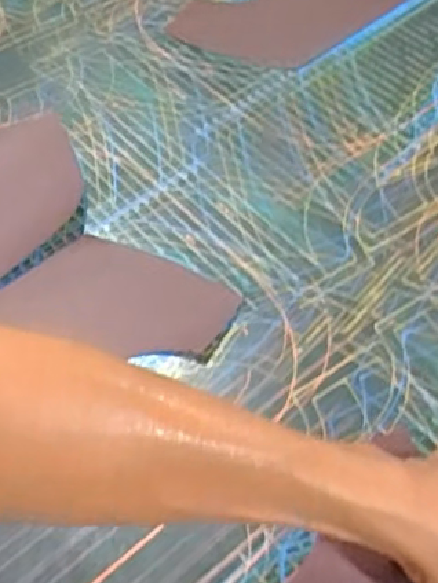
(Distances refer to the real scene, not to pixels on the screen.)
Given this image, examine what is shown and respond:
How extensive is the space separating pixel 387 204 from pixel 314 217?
0.186ft

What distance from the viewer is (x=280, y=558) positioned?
18.98 inches

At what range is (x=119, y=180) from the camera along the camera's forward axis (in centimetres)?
64.2

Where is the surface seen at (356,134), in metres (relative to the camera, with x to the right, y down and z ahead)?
(0.112, -0.128, 0.647)

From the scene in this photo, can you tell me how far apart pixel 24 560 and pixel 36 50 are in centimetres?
45.3

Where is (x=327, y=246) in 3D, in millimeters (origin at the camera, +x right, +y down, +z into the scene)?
(79, -33, 592)

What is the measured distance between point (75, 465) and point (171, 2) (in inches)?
21.31

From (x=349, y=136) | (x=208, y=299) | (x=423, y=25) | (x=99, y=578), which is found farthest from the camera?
(x=423, y=25)

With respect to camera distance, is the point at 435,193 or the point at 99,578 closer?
the point at 99,578

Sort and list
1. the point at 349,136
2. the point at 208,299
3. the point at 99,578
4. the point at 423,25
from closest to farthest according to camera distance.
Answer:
the point at 99,578 < the point at 208,299 < the point at 349,136 < the point at 423,25

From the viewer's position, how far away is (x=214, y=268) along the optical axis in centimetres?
58.9

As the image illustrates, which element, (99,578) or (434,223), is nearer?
(99,578)

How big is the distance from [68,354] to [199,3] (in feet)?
1.653

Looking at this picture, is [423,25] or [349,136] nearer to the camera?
[349,136]

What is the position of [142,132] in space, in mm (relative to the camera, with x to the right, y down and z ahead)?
(-65, -134, 668)

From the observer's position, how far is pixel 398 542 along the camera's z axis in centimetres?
38.1

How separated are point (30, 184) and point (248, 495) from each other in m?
0.359

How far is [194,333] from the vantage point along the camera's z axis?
1.827 feet

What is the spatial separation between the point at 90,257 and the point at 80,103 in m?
0.170

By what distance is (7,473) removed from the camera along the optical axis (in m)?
0.333

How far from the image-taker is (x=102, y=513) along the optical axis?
0.361m

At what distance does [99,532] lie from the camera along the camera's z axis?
49.6cm

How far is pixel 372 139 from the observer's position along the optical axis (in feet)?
2.115
